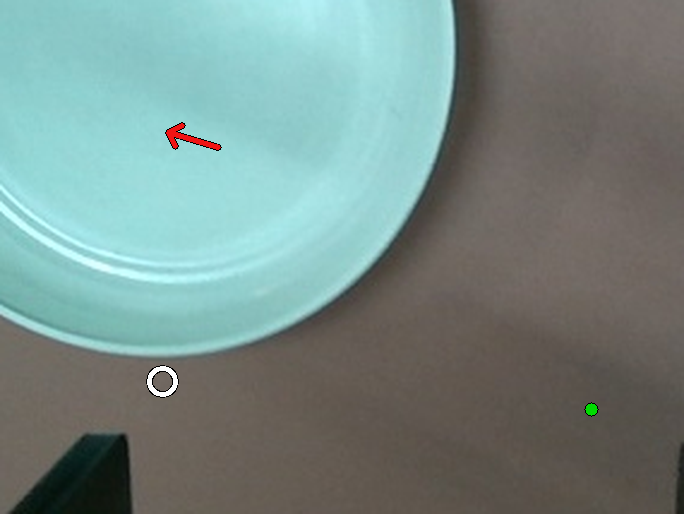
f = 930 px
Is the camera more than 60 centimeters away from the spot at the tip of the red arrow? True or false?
False.

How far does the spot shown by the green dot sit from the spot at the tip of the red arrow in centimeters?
16.7 centimeters.

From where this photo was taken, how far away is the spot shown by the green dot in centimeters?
31.3 centimeters.

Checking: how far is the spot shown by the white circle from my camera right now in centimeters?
34.4 centimeters.

